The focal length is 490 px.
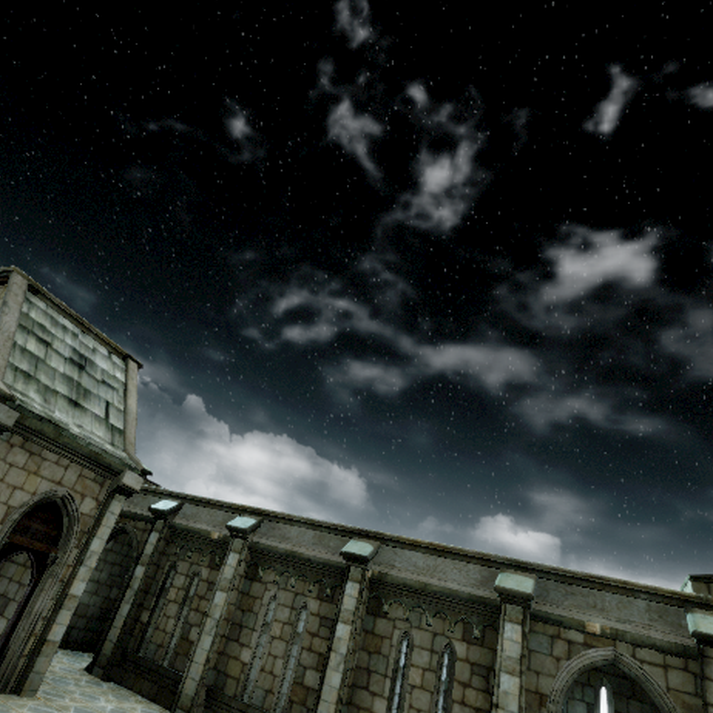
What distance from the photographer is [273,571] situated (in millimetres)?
13801

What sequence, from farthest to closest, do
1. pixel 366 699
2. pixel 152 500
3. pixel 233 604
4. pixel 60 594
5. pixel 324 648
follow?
pixel 152 500, pixel 233 604, pixel 324 648, pixel 366 699, pixel 60 594

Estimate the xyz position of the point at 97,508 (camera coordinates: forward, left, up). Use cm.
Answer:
(1154, 625, -365)

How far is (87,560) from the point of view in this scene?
11.2 m

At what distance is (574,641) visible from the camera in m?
10.6

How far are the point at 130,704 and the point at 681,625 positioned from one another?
12.4 metres

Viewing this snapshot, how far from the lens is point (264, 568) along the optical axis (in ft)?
45.5

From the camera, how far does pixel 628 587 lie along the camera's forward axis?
424 inches

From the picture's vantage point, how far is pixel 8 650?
9862 mm

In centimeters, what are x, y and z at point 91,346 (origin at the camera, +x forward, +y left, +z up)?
(1346, 758, 27)

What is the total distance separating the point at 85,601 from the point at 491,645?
43.6 ft

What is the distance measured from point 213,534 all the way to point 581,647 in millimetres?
9699

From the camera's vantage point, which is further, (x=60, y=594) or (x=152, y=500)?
(x=152, y=500)

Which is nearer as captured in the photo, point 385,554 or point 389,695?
point 389,695

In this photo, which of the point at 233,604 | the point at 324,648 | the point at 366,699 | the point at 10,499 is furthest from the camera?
the point at 233,604

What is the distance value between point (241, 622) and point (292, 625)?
1548mm

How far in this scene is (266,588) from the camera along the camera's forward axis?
536 inches

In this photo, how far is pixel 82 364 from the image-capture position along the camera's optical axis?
41.6ft

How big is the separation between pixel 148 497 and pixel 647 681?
46.7 feet

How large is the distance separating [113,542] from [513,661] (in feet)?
44.8

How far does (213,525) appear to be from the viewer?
49.5 feet

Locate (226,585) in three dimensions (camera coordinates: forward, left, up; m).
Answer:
(13.61, 3.65, -6.29)

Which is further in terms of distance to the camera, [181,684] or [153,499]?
[153,499]
